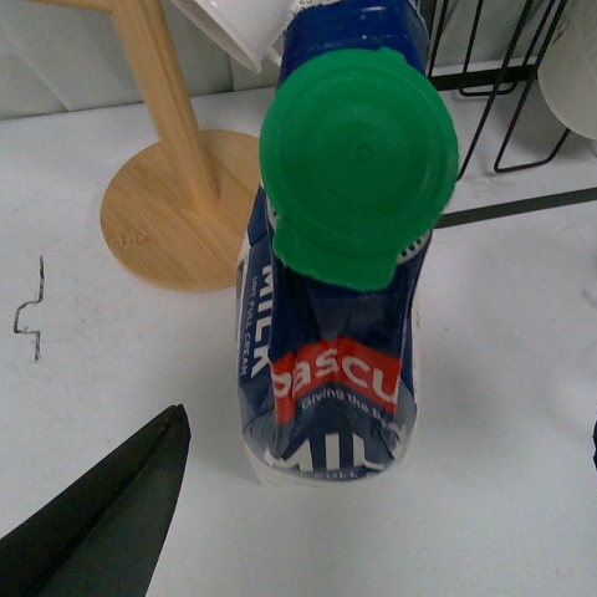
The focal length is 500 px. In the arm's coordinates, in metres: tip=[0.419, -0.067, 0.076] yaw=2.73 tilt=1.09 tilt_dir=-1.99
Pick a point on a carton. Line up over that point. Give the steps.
Carton: at (337, 323)
Where the gripper would land: (379, 415)
Gap right in the picture ~ -0.009 m
Gap up in the picture ~ 0.009 m
Picture right, in the arm's axes = (cos(yaw), sin(yaw)) = (cos(2.73), sin(2.73)) = (-0.916, 0.400)
Picture up, in the arm's axes = (-sin(yaw), cos(yaw)) = (-0.400, -0.916)
Move = gap right * picture right + gap up * picture up = -0.009 * (-0.916, 0.400) + 0.009 * (-0.400, -0.916) = (0.005, -0.012) m
Goal = tip + move = (0.419, -0.067) + (0.005, -0.012) = (0.424, -0.079) m
Distance to move = sqrt(0.005**2 + (-0.012)**2) = 0.013 m
Already lined up (within 0.02 m)? 0.013 < 0.02, so yes
